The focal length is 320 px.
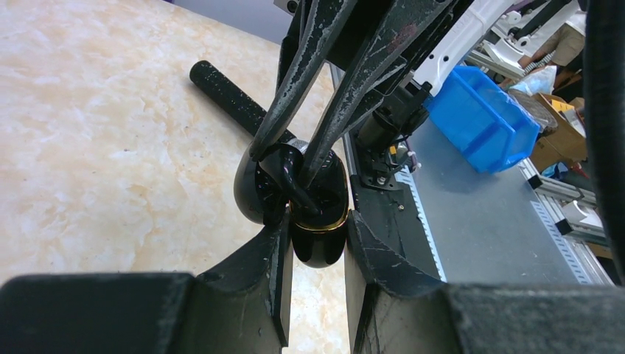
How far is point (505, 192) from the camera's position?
688mm

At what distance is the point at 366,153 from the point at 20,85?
0.46m

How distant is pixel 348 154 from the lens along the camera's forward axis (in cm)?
53.7

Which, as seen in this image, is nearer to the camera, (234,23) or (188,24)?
(188,24)

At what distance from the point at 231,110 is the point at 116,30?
231 millimetres

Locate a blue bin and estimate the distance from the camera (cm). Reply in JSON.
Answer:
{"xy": [479, 118], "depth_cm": 65.2}

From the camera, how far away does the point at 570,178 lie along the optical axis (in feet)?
8.65

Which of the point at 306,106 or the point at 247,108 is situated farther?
the point at 306,106

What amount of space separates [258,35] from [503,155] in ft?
1.91

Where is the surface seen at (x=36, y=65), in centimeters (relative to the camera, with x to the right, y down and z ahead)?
(-34.3, -13.6, 38.4)

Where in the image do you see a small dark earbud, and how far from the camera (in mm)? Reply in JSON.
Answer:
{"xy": [290, 179], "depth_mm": 107}

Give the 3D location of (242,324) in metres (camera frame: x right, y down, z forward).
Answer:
(-0.013, 0.025, 0.054)

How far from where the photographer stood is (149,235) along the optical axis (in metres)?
0.32

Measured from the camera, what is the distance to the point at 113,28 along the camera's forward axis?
0.48 metres

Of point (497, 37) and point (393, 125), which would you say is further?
point (497, 37)

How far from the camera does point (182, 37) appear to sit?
545 millimetres

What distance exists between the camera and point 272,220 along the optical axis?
0.11 meters

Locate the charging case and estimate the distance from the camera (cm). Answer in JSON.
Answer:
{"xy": [318, 249], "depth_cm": 11.7}

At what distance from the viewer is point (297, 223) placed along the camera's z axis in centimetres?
11.4

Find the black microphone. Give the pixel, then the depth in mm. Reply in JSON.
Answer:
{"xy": [225, 92], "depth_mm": 455}

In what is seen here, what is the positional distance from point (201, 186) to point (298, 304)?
17.6cm
